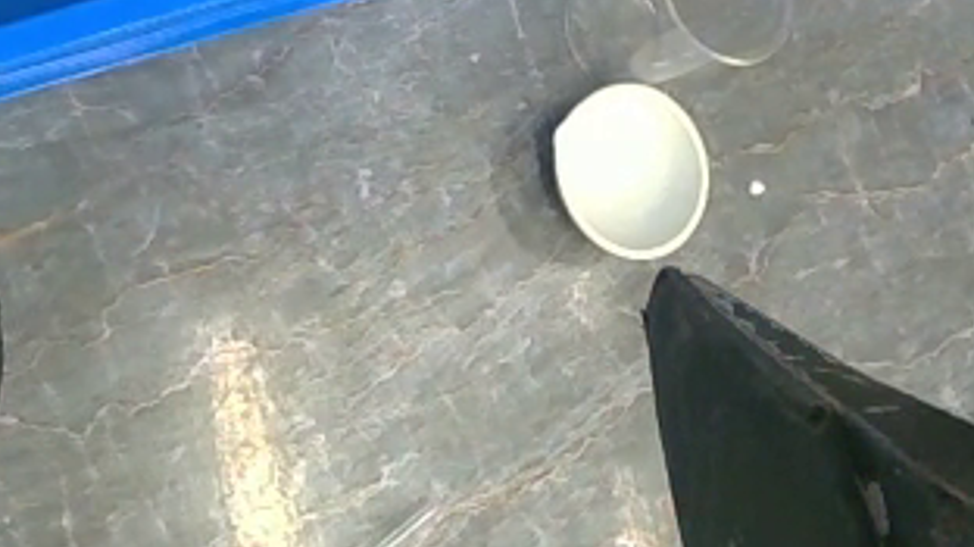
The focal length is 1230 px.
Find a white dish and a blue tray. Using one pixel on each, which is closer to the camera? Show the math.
White dish: at (632, 170), depth ≈ 46.2 cm
Blue tray: at (101, 32), depth ≈ 32.2 cm
Depths: 32.2 < 46.2
Answer: blue tray
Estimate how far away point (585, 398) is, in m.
0.457
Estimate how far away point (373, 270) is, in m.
0.434
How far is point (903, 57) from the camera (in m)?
0.544
